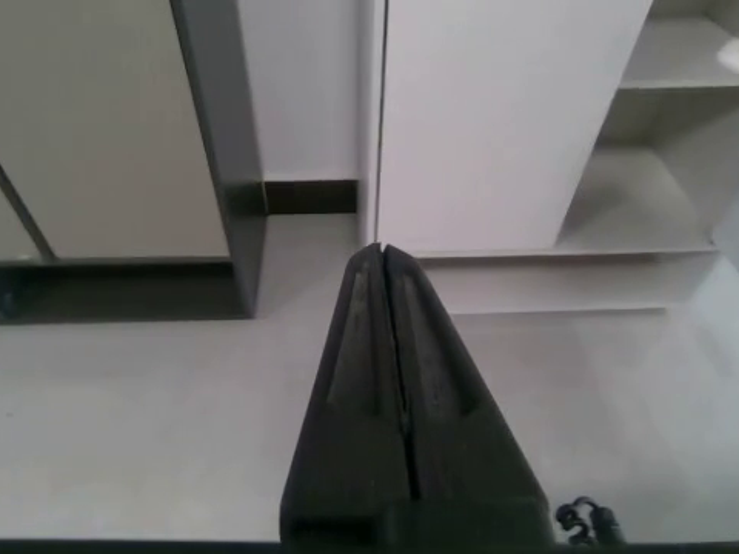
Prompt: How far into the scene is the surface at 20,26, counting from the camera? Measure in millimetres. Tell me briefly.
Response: Close to 494 millimetres.

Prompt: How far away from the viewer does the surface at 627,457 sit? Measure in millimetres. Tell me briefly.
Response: 725 millimetres, roughly.

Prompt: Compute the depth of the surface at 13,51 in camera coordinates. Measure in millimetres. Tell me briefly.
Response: Maybe 509 millimetres.

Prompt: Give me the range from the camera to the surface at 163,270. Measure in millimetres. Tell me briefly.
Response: It's roughly 872 millimetres from the lens.

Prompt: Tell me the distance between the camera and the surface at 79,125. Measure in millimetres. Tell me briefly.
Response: Roughly 572 millimetres from the viewpoint.

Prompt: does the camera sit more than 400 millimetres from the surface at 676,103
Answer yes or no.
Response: yes

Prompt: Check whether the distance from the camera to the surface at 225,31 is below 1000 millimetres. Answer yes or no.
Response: yes

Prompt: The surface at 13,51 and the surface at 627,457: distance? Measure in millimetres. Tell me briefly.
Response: Somewhere around 912 millimetres.

